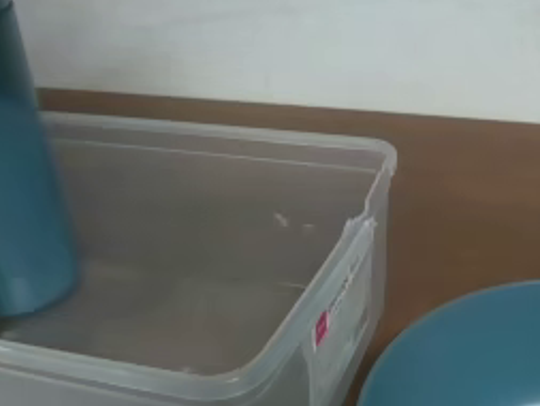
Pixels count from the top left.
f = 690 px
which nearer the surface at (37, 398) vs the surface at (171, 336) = surface at (37, 398)
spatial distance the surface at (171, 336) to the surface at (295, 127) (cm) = 29.7
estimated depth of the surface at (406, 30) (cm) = 60.1
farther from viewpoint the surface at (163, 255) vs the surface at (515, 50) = surface at (515, 50)
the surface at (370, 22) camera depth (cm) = 61.3
